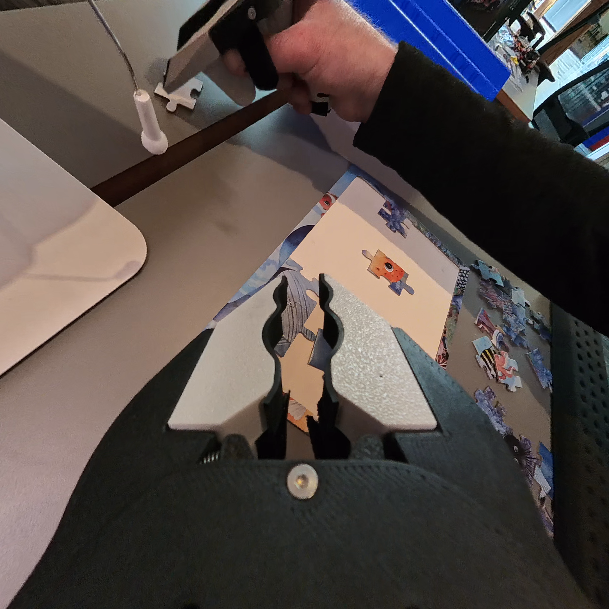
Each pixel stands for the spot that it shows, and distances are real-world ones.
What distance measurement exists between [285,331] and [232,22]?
0.235 metres

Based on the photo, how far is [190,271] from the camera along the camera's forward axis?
19.7 centimetres

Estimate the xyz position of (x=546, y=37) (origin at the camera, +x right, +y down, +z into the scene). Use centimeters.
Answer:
(221.0, -243.3, 233.2)

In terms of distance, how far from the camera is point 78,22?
23.2 cm

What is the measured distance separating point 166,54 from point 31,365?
315 millimetres

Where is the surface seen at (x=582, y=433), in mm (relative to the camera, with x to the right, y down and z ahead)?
(328, 152, 301)

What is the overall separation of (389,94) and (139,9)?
11.00 inches

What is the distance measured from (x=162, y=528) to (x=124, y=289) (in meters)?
0.171

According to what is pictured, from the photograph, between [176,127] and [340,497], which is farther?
[176,127]

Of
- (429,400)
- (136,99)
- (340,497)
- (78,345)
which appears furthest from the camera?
(78,345)

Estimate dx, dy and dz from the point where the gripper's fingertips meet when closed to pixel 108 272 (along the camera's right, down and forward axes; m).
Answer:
(-0.131, -0.006, 0.019)

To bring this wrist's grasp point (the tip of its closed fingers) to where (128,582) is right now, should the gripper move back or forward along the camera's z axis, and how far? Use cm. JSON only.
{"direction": "back", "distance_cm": 11.3}

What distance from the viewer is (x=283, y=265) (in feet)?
0.767

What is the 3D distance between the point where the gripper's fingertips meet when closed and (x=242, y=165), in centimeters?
17.1

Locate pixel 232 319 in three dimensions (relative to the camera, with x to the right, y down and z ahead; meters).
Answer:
(-0.028, 0.006, 0.099)

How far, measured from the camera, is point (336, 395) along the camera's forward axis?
0.230 ft

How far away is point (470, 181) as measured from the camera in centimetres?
25.9

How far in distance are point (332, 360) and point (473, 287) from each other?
34.8cm

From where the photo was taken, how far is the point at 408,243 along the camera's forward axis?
321 mm

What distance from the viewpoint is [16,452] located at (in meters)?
0.129

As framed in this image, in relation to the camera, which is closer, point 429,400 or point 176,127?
point 429,400

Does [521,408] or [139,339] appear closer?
[139,339]

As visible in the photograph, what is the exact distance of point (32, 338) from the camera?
0.144 m

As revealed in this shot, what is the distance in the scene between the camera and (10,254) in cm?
15.3

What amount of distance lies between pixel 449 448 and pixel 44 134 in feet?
0.992

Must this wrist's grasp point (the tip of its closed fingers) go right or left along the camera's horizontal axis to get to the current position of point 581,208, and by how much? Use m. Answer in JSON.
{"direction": "right", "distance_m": 0.263}

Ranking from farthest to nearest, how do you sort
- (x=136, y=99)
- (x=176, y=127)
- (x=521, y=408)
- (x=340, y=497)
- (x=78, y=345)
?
(x=521, y=408) > (x=176, y=127) > (x=78, y=345) > (x=136, y=99) > (x=340, y=497)
